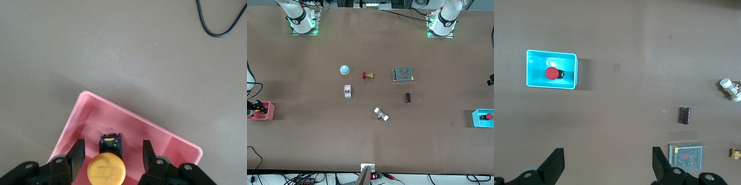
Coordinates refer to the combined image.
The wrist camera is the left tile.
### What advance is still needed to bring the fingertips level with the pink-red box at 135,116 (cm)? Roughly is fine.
2 cm

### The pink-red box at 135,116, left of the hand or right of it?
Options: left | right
right

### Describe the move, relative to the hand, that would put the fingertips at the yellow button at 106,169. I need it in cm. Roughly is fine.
1 cm to the left, 1 cm down and 2 cm back

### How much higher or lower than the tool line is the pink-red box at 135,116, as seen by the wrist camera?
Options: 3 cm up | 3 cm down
3 cm up

